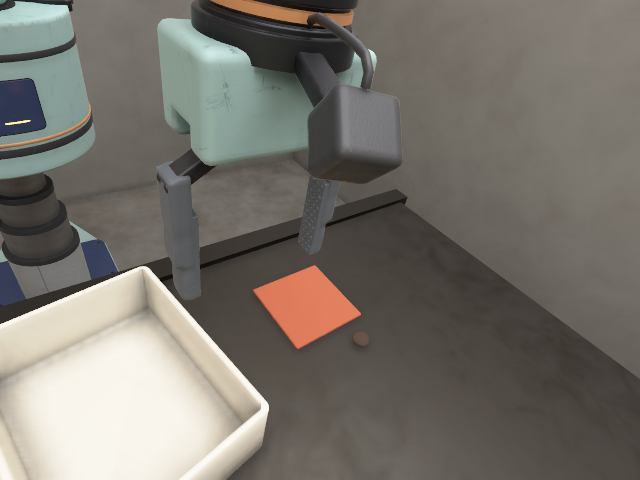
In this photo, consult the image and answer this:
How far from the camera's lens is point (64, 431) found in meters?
0.398

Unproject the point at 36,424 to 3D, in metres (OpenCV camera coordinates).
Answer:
(-0.305, 0.199, 0.398)

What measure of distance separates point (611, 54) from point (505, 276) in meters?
0.853

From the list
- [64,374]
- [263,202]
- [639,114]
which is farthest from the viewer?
[263,202]

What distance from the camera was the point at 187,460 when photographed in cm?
39.8

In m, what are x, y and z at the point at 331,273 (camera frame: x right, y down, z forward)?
(0.021, 0.061, 0.673)

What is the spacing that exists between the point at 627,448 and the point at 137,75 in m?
2.004

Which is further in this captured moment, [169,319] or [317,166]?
[169,319]

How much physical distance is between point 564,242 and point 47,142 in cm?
156.5

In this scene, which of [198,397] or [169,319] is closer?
[198,397]

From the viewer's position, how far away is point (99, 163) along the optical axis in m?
1.809

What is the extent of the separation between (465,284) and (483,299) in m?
0.042

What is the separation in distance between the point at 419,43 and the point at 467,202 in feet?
2.340

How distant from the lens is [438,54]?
5.025 ft

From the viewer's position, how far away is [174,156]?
2.028 metres

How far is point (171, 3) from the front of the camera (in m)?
1.596

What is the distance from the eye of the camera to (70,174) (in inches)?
69.24

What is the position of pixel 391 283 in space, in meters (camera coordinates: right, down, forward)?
(0.132, 0.080, 0.681)

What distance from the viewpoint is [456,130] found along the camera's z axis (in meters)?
1.562

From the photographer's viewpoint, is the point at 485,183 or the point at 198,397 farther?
the point at 485,183

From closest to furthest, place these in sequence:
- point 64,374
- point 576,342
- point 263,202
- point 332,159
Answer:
point 332,159, point 64,374, point 576,342, point 263,202

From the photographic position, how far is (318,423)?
1.512 ft

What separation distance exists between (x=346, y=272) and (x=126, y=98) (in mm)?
1568
